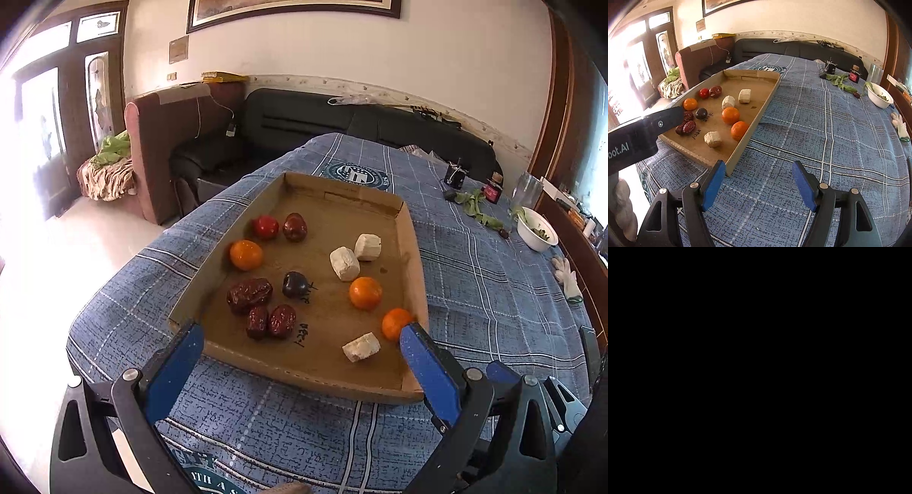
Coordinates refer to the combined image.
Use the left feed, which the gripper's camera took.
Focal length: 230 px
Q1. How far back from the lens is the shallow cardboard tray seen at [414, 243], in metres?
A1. Somewhere near 0.260 metres.

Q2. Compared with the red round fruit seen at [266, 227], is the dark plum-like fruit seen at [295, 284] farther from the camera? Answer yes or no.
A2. no

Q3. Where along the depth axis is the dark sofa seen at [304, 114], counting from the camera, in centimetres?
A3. It's 131.7 centimetres away.

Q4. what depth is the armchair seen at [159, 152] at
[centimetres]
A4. 114.9 centimetres from the camera.

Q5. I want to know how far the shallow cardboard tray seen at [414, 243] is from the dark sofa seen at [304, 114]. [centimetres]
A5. About 139.0 centimetres.

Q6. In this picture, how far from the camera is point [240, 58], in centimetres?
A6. It's roughly 137.9 centimetres from the lens.

